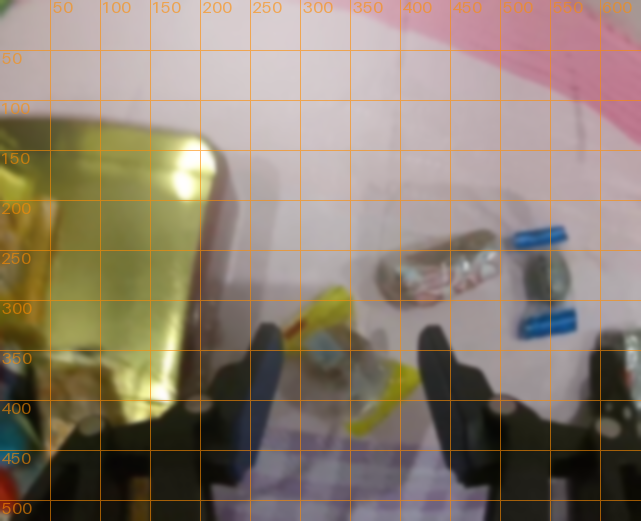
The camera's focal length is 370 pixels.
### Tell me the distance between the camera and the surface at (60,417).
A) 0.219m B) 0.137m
B) 0.137m

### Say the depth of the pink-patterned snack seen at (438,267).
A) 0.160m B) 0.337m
A) 0.160m

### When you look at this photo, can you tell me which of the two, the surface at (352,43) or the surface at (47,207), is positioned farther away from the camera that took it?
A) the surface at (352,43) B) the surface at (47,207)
A) the surface at (352,43)

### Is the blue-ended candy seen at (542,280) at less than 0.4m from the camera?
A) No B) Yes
B) Yes

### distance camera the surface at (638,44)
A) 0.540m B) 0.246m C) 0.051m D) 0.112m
B) 0.246m

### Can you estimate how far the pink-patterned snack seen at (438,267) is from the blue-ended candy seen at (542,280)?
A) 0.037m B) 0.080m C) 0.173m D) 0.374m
B) 0.080m

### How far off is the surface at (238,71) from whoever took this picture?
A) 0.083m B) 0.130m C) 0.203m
C) 0.203m

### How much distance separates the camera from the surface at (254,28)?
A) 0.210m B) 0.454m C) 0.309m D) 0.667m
A) 0.210m

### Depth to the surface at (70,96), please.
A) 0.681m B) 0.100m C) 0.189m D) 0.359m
C) 0.189m

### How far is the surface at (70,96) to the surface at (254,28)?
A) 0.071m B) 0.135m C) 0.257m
B) 0.135m

